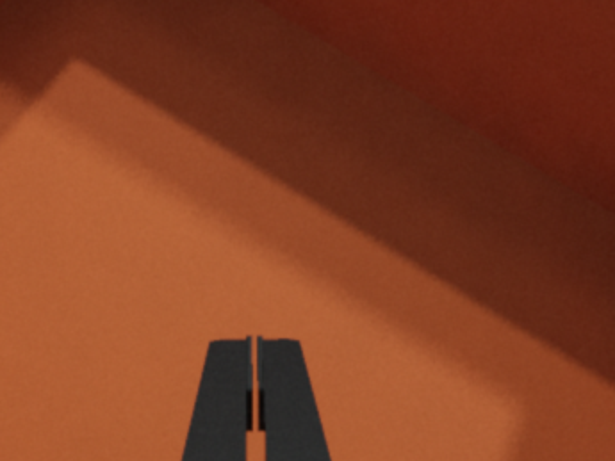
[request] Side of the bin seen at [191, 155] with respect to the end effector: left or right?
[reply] left
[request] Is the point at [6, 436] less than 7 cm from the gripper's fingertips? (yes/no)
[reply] no
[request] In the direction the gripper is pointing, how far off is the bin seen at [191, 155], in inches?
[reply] 4 in
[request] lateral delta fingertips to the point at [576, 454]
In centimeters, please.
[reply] 10 cm right
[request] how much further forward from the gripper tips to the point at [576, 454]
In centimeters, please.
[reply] 5 cm
